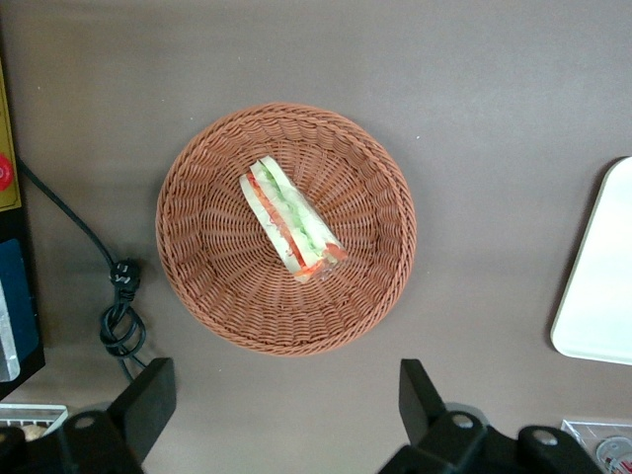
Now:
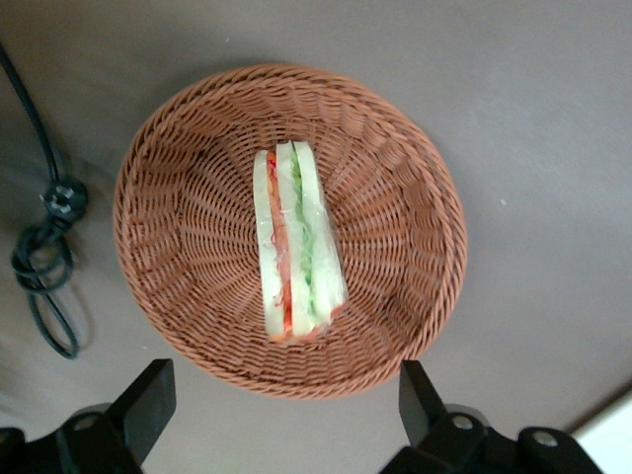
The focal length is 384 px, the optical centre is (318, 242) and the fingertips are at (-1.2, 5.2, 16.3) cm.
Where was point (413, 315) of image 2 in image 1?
[394, 240]
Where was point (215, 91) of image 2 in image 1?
[197, 148]
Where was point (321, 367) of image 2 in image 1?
[352, 313]
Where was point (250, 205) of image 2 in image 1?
[250, 217]
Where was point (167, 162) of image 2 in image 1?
[184, 212]
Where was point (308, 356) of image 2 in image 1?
[340, 311]
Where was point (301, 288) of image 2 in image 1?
[300, 238]
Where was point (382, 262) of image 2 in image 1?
[357, 215]
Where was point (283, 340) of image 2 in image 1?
[303, 273]
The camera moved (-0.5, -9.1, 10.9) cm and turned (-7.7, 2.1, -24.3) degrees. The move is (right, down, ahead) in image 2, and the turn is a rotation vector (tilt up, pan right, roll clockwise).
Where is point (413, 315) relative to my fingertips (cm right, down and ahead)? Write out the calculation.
Same point in image 1: (394, 240)
Lens distortion: small
With the camera's turn undone = (394, 240) rotated by (7.7, -2.1, 24.3) degrees = (385, 218)
Shift in y = 218 - 315 = -97 px
Pixels from centre = 218 - 242 = -24 px
Depth = (focal length * move down - pixels from centre * move ahead) / shift = (384 * (-9.1) - (-24) * 10.9) / (-97) = (-3494.4 - (-261.6)) / (-97) = -3232.8 / (-97) = 33.3 cm
Right of the camera = (x - centre x) * depth / focal length = (413 - 318) * 33.3 / 384 = 8.2 cm
Down from the camera = (y - centre y) * depth / focal length = (315 - 242) * 33.3 / 384 = 6.3 cm
Offset = (right, down, depth) - fingertips = (8.2, 6.3, 33.3) - (-1.2, 5.2, 16.3) = (9.4, 1.1, 17.0) cm
Is that point where the fingertips would close? no
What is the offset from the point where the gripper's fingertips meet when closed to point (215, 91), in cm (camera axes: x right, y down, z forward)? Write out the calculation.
Same point in image 1: (197, 148)
Lens distortion: small
With the camera's turn undone = (197, 148) rotated by (7.7, -2.1, 24.3) degrees = (239, 43)
Shift in y = 43 - 91 = -48 px
Pixels from centre = 43 - 242 = -199 px
Depth = (focal length * move down - pixels from centre * move ahead) / shift = (384 * (-9.1) - (-199) * 10.9) / (-48) = (-3494.4 - (-2169.1)) / (-48) = -1325.3 / (-48) = 27.6 cm
Right of the camera = (x - centre x) * depth / focal length = (215 - 318) * 27.6 / 384 = -7.4 cm
Down from the camera = (y - centre y) * depth / focal length = (91 - 242) * 27.6 / 384 = -10.9 cm
Offset = (right, down, depth) - fingertips = (-7.4, -10.9, 27.6) - (-1.2, 5.2, 16.3) = (-6.2, -16.1, 11.3) cm
Is that point where the fingertips would close? no
